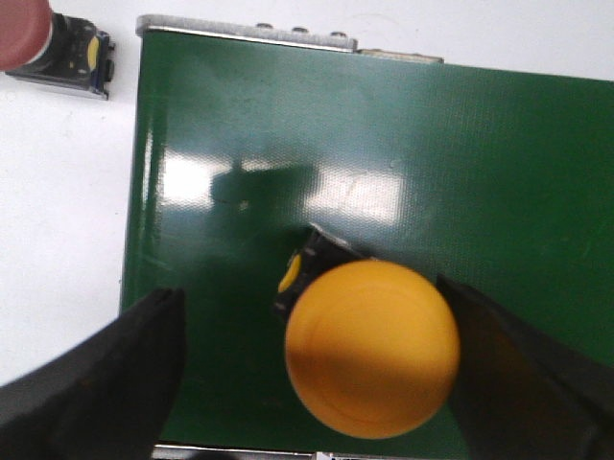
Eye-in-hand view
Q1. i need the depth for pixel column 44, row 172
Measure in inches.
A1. 9.3 in

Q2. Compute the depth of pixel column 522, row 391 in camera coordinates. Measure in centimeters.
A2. 8.4 cm

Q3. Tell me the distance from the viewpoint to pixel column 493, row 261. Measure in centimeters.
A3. 17.8 cm

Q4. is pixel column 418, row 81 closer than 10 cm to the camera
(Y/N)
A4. N

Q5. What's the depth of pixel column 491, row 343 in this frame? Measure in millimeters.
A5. 95 mm

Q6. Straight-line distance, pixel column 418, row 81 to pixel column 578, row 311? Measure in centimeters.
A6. 10.6 cm

